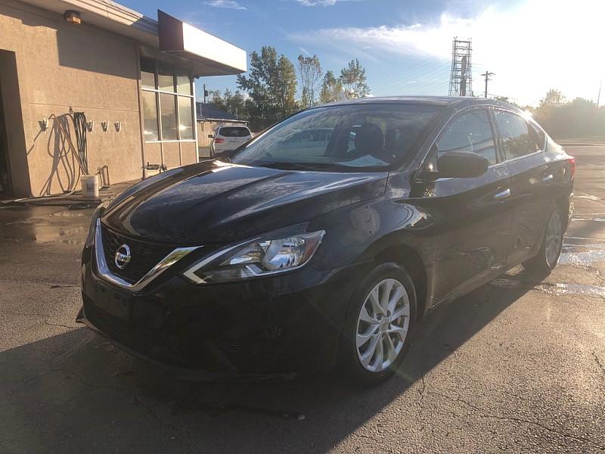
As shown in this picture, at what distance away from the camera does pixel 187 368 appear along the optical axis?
2445mm

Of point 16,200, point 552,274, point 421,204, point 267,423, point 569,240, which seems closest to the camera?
point 267,423

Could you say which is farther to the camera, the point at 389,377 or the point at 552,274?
the point at 552,274

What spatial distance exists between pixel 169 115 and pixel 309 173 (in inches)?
532

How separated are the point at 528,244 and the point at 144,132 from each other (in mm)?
11927

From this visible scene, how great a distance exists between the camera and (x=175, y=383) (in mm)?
3021

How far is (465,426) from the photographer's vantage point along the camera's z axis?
104 inches

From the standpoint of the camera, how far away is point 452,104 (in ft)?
12.6

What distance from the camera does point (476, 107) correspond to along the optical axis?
4105 millimetres

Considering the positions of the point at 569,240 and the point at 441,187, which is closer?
the point at 441,187

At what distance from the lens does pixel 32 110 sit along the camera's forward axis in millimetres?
10203

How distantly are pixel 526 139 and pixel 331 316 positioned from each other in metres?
3.23

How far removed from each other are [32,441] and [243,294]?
129 cm

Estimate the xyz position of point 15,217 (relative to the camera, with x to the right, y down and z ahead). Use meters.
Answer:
(-4.86, -0.16, 8.43)

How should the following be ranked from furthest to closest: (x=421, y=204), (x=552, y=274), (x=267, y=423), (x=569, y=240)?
1. (x=569, y=240)
2. (x=552, y=274)
3. (x=421, y=204)
4. (x=267, y=423)

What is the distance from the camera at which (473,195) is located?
12.0ft

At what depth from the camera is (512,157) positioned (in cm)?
434

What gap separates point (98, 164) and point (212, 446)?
1114cm

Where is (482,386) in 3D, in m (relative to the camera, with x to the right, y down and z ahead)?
(1.10, 0.98, 3.05)

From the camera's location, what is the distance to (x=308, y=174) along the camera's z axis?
324cm

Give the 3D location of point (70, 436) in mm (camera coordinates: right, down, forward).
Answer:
(-1167, 1052, 2506)

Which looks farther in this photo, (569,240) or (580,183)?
(580,183)

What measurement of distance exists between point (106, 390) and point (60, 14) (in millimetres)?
10179
